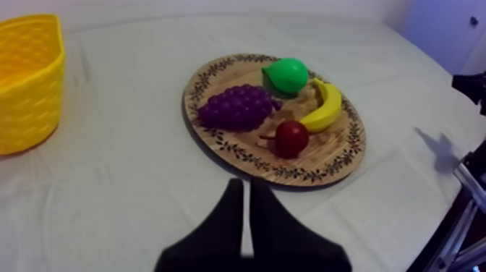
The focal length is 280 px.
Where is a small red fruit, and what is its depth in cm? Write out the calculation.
Pixel: (291, 137)
Edge pixels: (284, 158), (297, 122)
Apparent size = sqrt((297 - 284)**2 + (158 - 122)**2) = 38 px
Physical size ~ 5.7 cm
Depth = focal length * physical size / apparent size = 280 * 5.7 / 38 = 42.0 cm
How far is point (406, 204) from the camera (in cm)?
39.5
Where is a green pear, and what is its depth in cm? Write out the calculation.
Pixel: (287, 74)
Edge pixels: (279, 59), (297, 92)
Apparent size = sqrt((297 - 279)**2 + (92 - 59)**2) = 38 px
Physical size ~ 7.1 cm
Depth = focal length * physical size / apparent size = 280 * 7.1 / 38 = 52.3 cm
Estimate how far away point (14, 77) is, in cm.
38.8
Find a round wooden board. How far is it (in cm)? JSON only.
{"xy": [333, 163], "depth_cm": 41.8}
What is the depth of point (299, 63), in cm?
50.4
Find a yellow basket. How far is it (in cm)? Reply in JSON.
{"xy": [26, 79], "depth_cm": 24.7}
